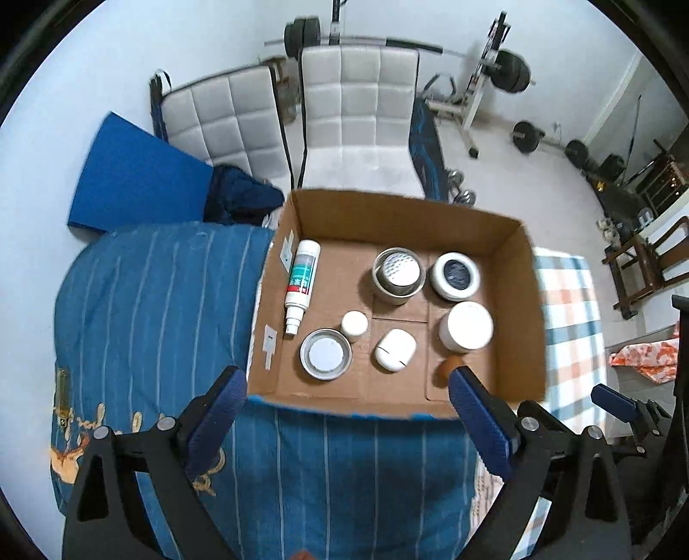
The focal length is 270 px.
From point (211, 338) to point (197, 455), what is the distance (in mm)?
323

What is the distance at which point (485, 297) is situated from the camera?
0.383 m

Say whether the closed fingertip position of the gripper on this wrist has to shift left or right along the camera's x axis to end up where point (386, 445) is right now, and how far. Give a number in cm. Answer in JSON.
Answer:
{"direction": "right", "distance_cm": 5.6}

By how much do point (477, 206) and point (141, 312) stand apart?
158.6cm

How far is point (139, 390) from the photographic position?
309mm

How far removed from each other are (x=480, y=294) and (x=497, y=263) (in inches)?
2.35

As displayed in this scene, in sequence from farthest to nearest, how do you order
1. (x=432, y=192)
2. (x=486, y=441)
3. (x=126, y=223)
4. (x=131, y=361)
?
(x=432, y=192) > (x=126, y=223) > (x=131, y=361) > (x=486, y=441)

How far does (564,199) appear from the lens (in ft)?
4.846

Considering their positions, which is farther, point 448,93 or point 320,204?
point 448,93

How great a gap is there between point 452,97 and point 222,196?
6.098ft

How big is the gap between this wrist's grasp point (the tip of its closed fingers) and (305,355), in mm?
204

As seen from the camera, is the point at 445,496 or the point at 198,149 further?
the point at 198,149

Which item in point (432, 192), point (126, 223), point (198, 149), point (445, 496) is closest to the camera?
point (445, 496)

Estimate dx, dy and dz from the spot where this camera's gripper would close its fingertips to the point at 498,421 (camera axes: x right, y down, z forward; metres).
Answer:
(0.052, 0.009, -0.059)

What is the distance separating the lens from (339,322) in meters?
0.367

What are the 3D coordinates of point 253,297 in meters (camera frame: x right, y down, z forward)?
(-0.137, 0.008, 0.377)

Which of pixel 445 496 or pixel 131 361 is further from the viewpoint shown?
pixel 131 361

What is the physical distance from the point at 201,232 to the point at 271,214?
40.6cm

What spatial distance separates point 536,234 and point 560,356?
4.431ft

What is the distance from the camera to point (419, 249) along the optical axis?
41.0 cm

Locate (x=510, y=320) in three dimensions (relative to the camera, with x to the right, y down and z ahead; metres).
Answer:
(0.241, 0.042, 0.334)

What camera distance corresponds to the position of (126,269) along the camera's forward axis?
358mm

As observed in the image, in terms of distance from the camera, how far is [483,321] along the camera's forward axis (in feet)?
1.075

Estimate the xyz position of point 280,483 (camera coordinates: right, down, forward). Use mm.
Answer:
(-90, 266, 288)

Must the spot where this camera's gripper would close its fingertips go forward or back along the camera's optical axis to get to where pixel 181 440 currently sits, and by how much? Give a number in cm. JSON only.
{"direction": "back", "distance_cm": 6.9}

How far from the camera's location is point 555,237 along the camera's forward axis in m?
1.328

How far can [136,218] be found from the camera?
483mm
